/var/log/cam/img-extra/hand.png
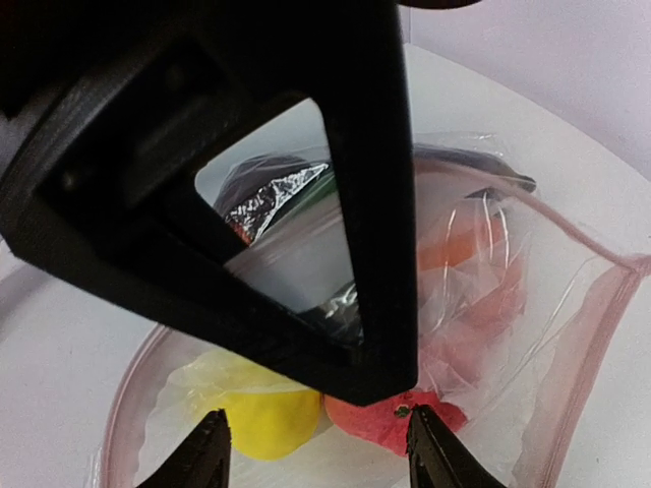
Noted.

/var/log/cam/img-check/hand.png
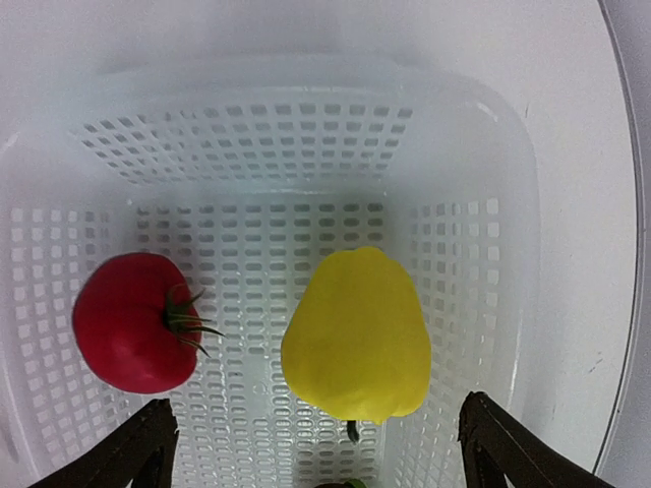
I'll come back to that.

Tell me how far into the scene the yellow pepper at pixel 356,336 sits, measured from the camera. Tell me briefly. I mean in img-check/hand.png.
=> The yellow pepper at pixel 356,336 sits about 16.2 cm away.
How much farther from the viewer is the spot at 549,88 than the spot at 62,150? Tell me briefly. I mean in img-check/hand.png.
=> It's 8.7 cm deeper.
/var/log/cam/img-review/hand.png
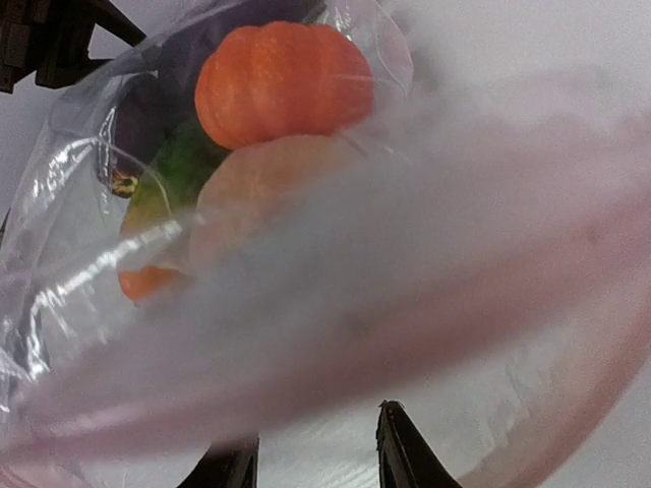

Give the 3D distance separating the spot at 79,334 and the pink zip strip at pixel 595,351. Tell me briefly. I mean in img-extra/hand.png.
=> I'd say 40.0 cm.
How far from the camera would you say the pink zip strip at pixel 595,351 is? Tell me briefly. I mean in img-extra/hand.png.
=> 18.2 cm from the camera.
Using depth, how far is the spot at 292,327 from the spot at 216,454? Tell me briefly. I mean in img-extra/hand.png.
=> It comes to 4.9 cm.
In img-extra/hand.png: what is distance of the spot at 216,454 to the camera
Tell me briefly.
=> About 7.8 cm from the camera.
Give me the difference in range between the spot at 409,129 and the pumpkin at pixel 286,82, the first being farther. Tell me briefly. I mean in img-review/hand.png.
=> by 2.9 cm
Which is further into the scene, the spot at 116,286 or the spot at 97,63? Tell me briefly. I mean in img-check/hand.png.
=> The spot at 97,63 is further.
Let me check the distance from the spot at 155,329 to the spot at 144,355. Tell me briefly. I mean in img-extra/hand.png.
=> About 2.2 cm, straight-line.
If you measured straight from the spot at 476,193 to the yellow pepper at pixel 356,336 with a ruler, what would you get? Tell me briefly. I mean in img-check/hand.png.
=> About 8.7 cm apart.
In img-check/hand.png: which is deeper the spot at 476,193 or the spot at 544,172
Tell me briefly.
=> It would be the spot at 544,172.
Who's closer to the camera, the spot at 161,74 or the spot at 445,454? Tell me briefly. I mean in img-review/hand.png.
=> The spot at 445,454.
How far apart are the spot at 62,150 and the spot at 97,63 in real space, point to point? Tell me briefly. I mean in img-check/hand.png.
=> roughly 13.6 cm
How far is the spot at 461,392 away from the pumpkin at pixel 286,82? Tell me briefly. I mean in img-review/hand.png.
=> Best guess: 15.5 cm.
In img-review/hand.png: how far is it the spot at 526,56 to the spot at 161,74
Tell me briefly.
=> Close to 22.9 cm.
